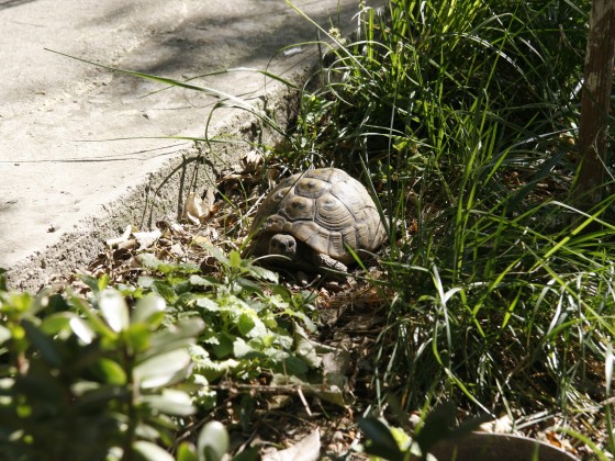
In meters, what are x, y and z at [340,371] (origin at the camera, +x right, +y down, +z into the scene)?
(0.12, 0.49, 2.86)

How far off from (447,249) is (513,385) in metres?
0.57

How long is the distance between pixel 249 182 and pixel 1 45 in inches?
71.1

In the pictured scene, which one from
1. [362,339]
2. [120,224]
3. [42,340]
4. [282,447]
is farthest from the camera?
[120,224]

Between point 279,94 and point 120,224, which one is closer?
point 120,224

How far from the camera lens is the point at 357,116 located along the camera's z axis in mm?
4307

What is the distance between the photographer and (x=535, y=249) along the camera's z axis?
3016 mm

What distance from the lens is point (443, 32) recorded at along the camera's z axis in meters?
4.18

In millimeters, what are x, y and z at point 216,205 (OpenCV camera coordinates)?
(-449, -122, 4124)

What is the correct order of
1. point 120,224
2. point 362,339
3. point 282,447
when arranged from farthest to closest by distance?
point 120,224 → point 362,339 → point 282,447

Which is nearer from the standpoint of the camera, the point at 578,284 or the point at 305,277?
the point at 578,284

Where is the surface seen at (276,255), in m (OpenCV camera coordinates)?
(-0.13, 0.11, 3.56)

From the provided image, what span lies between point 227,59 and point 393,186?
1379 millimetres

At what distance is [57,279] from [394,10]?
230 cm

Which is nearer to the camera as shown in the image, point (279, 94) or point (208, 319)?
point (208, 319)

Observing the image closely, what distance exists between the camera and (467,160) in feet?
11.0

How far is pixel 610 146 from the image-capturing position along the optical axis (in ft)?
12.5

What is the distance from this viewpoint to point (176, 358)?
5.09 feet

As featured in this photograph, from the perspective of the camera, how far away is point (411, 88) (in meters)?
4.07

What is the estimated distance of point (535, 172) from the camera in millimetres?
3607

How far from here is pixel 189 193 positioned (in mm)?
4002

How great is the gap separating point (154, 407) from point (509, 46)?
348cm

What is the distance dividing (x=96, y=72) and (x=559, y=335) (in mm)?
2987
